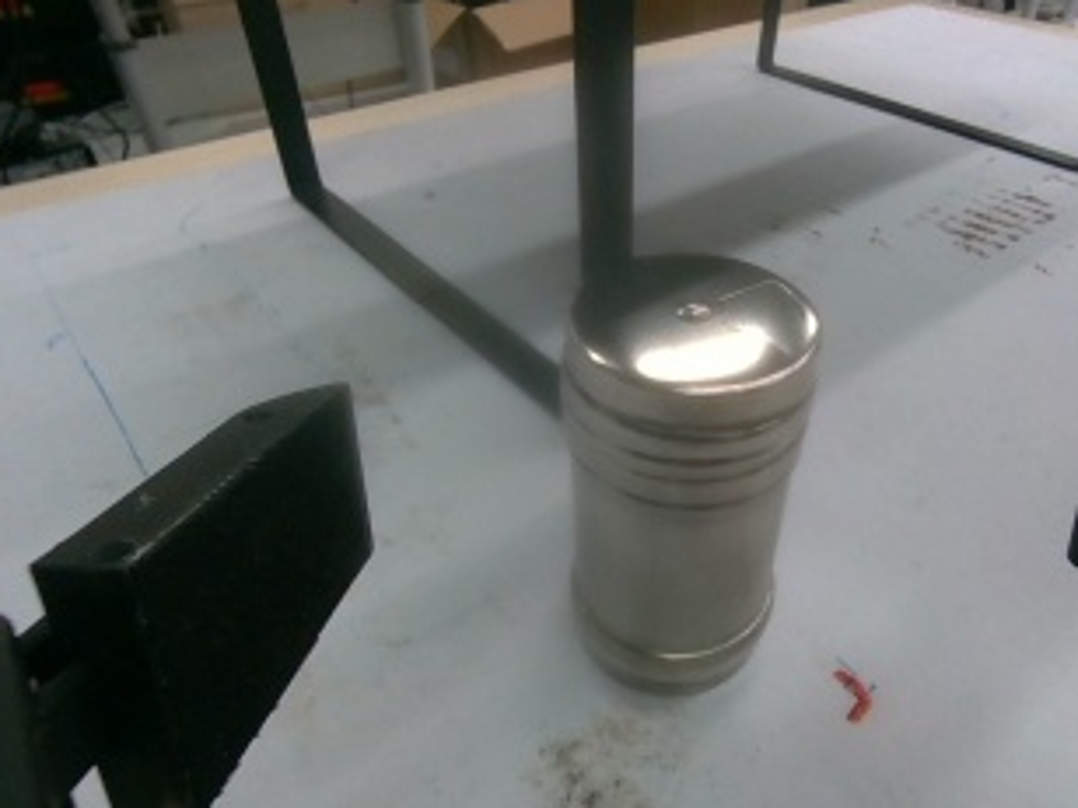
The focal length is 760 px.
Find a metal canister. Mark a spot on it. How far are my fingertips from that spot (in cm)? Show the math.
Where the fingertips would meet: at (706, 439), depth ≈ 11.4 cm
Metal canister: at (694, 330), depth ≈ 11.5 cm
Ahead = object depth − fingertip depth = 11.5 − 11.4 = 0.1 cm
Right of the fingertips ≈ -0.2 cm
Down from the fingertips ≈ -1.6 cm
Straight-line distance = √(ahead² + right² + down²) = √(0.1² + (-0.2)² + (-1.6)²) = 1.6 cm
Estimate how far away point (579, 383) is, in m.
0.12
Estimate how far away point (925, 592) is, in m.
0.18
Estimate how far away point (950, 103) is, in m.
0.45
